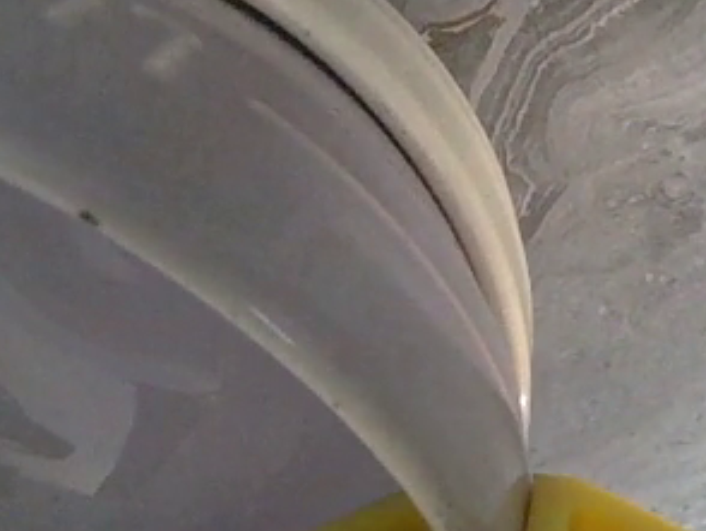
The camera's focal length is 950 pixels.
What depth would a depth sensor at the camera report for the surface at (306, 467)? 12cm
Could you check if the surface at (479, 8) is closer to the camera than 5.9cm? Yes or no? No
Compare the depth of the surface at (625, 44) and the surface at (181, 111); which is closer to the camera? The surface at (181, 111)
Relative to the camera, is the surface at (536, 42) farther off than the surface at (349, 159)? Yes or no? Yes
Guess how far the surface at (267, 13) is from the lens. 9cm
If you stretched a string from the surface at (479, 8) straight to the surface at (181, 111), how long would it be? 9cm
